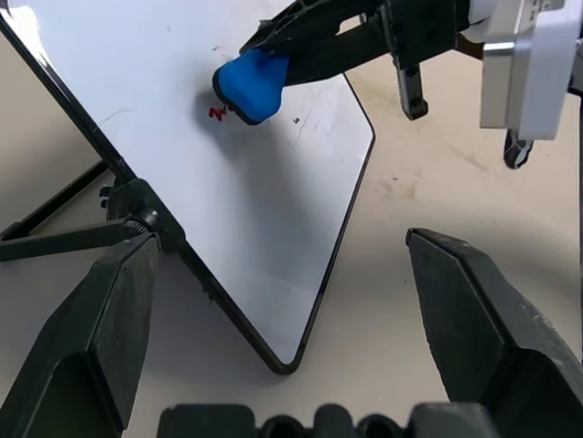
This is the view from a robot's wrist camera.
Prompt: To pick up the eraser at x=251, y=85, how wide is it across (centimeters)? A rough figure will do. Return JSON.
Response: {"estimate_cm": 2}

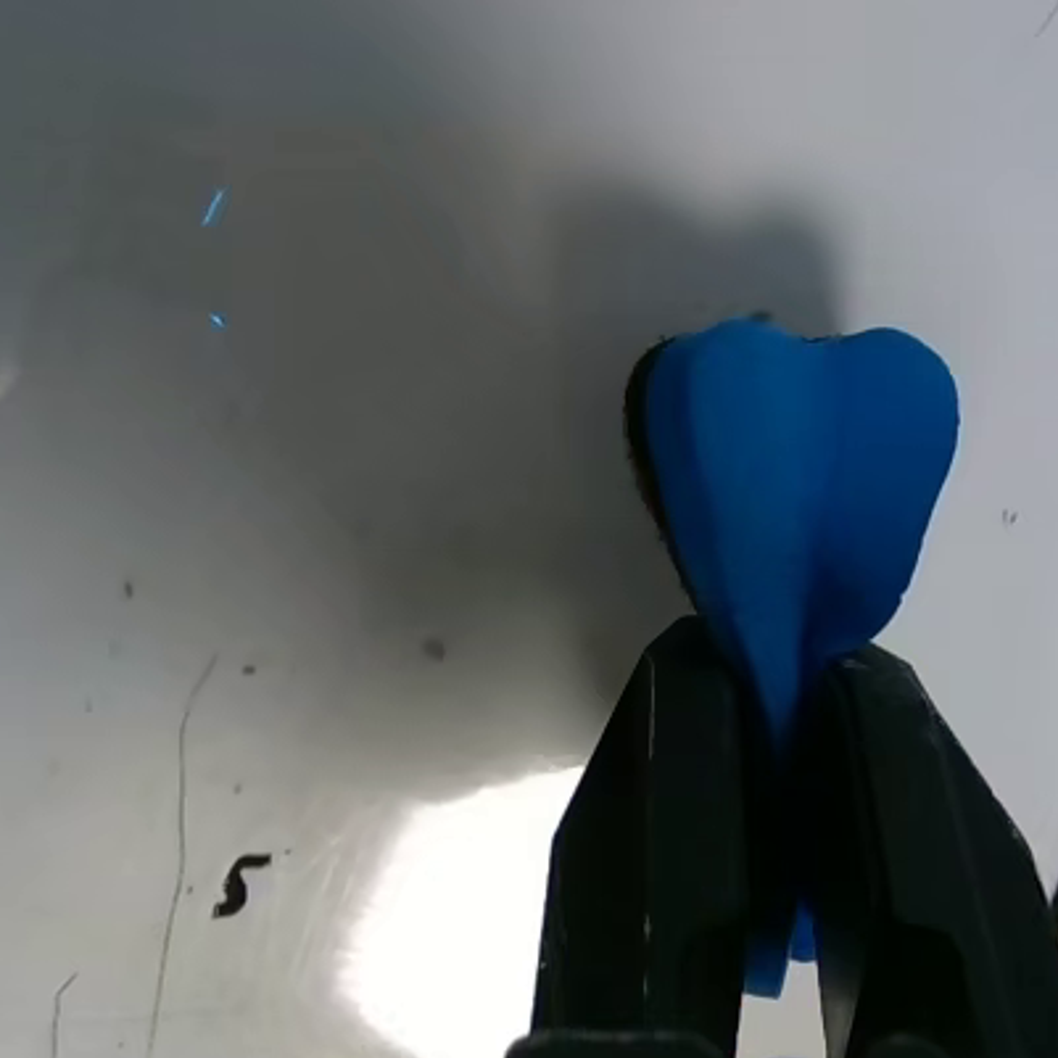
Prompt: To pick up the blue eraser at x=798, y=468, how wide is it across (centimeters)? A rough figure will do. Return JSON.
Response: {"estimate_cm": 3}

